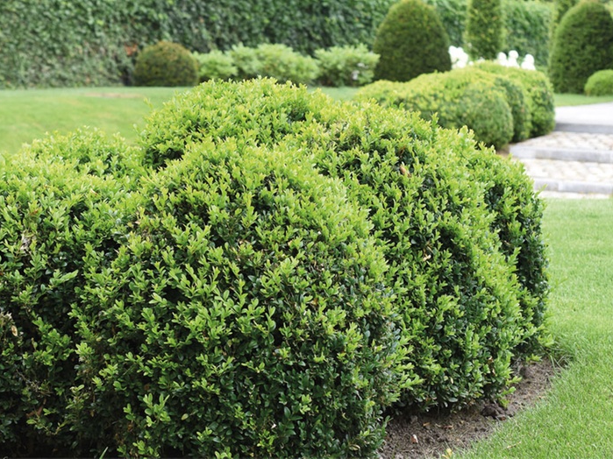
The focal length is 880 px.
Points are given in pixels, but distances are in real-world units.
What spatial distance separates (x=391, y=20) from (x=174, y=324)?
710 inches

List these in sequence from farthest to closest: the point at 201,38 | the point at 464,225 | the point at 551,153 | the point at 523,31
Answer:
the point at 523,31
the point at 201,38
the point at 551,153
the point at 464,225

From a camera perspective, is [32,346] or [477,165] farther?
[477,165]

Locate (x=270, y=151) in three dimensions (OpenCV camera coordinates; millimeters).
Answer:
(-145, -314, 3564)

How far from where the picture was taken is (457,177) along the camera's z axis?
4.15 meters

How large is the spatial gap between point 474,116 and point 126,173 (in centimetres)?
1089

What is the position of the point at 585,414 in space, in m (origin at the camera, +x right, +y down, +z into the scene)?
(1.22, 0.81, 3.89)

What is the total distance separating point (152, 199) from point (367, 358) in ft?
3.43

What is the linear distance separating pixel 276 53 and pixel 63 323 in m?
17.6

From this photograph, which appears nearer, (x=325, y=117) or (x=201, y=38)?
(x=325, y=117)

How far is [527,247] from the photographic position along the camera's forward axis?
14.8 feet

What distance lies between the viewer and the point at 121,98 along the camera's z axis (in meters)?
16.8

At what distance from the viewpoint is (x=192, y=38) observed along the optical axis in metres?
22.1

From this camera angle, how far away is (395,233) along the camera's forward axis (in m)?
3.83

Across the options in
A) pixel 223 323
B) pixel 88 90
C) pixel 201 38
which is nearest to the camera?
pixel 223 323

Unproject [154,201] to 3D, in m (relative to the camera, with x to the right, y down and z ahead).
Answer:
(-0.58, -0.11, 3.37)

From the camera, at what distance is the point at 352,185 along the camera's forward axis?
3863 millimetres

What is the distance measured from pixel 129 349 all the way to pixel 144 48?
18830mm

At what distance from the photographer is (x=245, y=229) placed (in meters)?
3.30

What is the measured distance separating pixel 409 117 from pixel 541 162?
35.9ft

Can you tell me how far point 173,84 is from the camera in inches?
797

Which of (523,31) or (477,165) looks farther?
(523,31)

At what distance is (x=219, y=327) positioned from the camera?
3.05 metres
